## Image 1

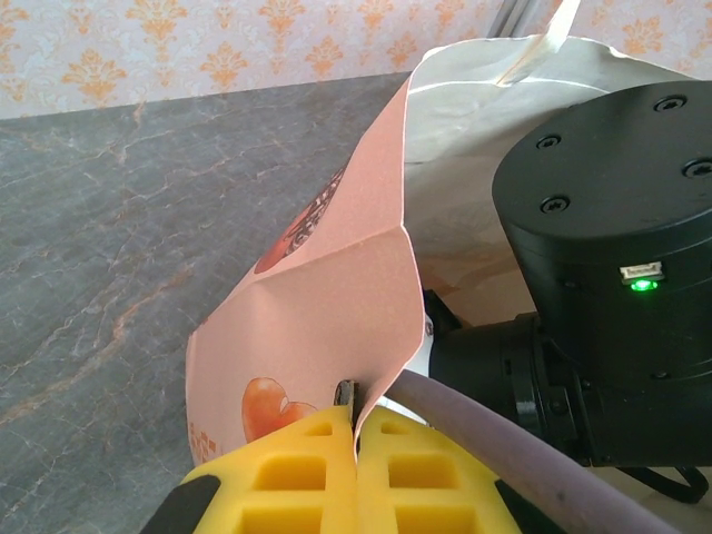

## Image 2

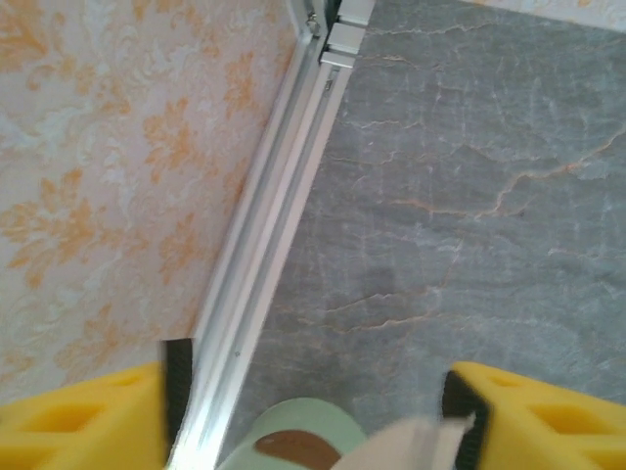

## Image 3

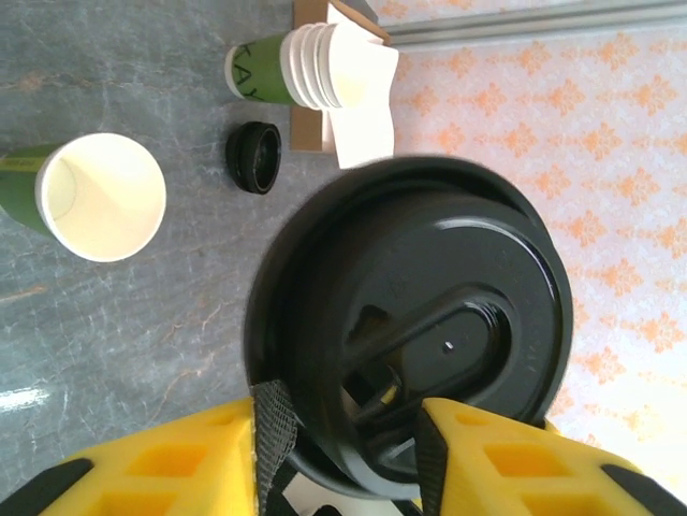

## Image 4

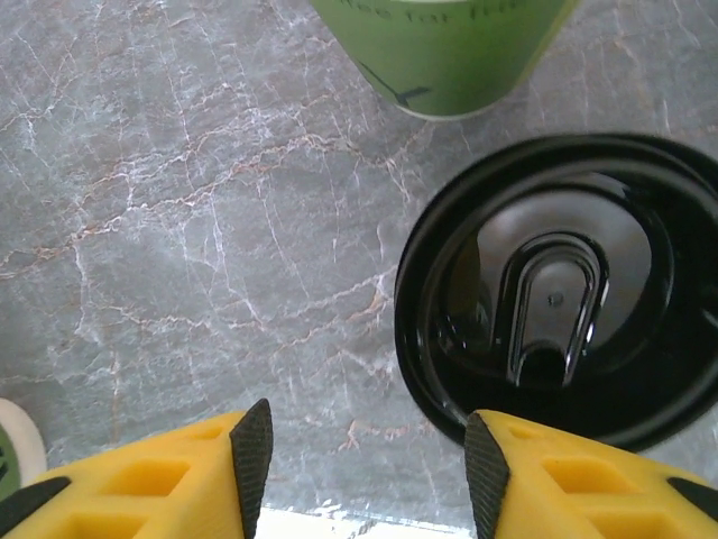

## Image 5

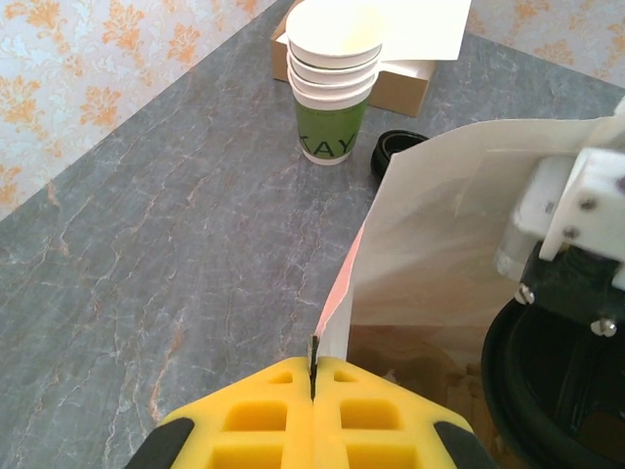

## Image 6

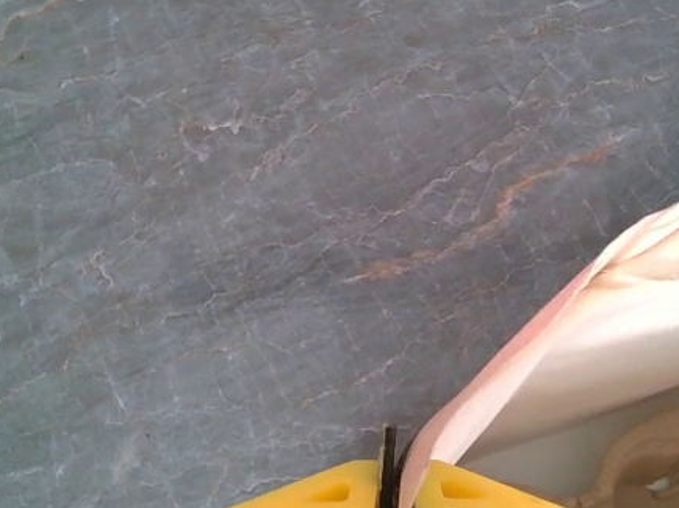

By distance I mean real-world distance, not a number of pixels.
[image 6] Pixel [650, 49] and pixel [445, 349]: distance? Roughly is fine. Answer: 23 cm
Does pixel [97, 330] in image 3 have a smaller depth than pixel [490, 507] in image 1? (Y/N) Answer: N
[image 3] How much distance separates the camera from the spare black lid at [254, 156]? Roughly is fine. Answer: 50 cm
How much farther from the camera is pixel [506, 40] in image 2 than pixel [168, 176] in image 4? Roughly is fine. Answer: 13 cm
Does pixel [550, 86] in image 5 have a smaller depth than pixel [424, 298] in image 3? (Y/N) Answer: N
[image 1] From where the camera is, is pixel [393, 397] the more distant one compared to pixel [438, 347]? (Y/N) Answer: N
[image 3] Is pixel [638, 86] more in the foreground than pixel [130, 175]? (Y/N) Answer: N
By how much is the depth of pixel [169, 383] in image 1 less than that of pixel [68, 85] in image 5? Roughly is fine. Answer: 9 cm
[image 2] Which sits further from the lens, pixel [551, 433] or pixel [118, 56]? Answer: pixel [118, 56]
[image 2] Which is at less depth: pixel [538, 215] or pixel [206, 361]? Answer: pixel [538, 215]
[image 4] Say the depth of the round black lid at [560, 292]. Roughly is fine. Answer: 12 cm
